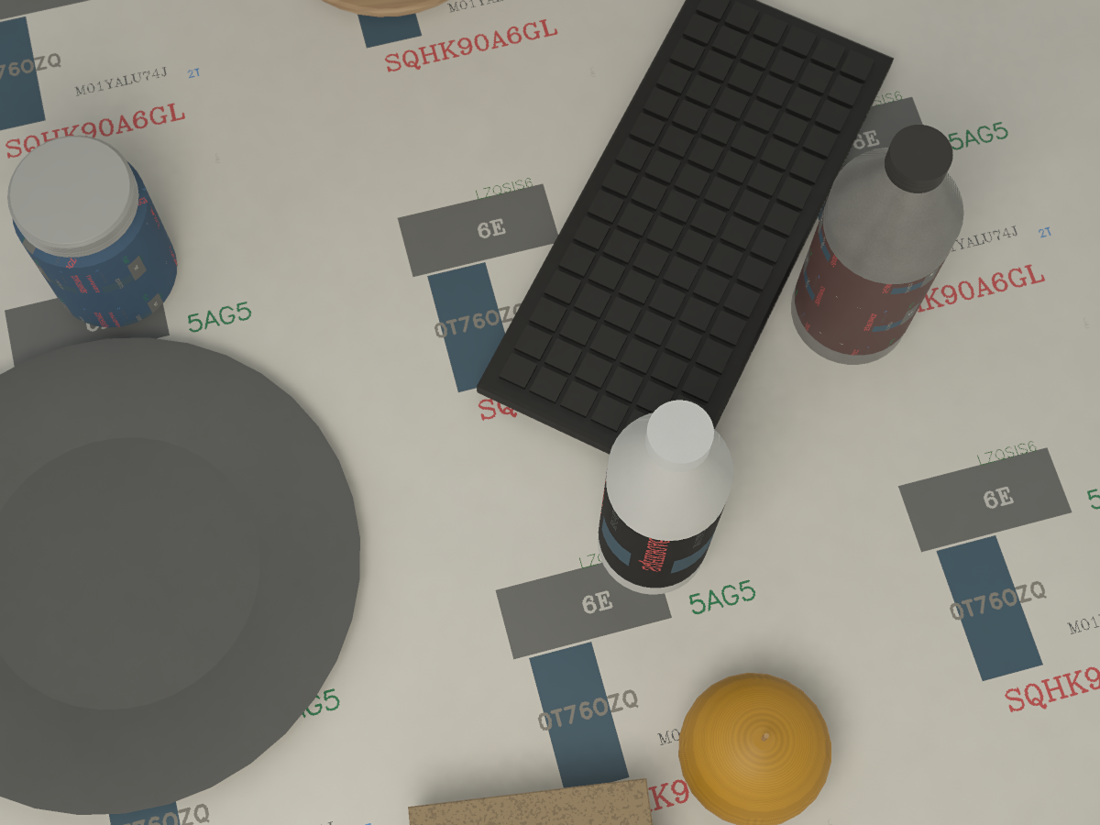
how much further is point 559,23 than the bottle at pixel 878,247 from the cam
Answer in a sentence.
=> It's 20.4 centimeters farther away.
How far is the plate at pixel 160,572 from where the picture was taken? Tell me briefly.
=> 91.9 centimeters.
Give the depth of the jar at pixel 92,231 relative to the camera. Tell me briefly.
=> Approximately 87.3 centimeters.
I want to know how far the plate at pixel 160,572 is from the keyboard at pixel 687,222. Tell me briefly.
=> 35.8 centimeters
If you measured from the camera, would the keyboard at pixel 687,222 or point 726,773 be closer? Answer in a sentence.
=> That's point 726,773.
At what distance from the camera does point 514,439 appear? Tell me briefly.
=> Approximately 95.2 centimeters.
